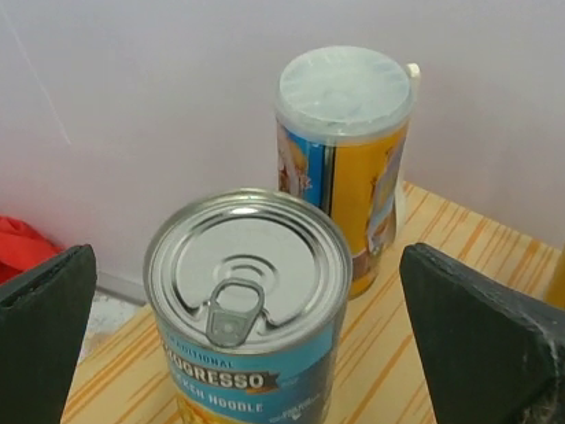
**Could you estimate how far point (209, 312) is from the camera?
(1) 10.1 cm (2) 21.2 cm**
2

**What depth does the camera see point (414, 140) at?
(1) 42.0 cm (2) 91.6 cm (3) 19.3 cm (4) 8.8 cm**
1

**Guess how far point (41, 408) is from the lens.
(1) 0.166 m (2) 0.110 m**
2

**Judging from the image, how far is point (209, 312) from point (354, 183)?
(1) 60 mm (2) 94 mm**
2

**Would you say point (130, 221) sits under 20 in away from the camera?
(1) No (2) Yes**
1

